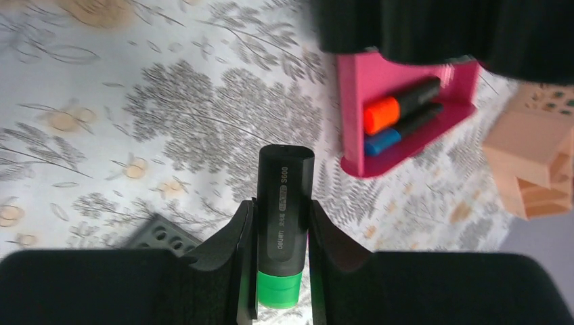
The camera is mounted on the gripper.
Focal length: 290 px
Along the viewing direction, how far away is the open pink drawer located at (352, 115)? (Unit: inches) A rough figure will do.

Looks like 9 inches.

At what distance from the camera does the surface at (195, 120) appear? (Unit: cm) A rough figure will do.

Estimated at 20 centimetres.

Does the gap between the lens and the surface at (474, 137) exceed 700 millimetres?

no

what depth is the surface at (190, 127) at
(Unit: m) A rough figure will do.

That's 0.20 metres.

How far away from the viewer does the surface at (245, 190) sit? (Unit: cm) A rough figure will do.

Approximately 24 centimetres.

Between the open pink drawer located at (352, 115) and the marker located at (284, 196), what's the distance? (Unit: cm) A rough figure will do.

Approximately 13 centimetres.

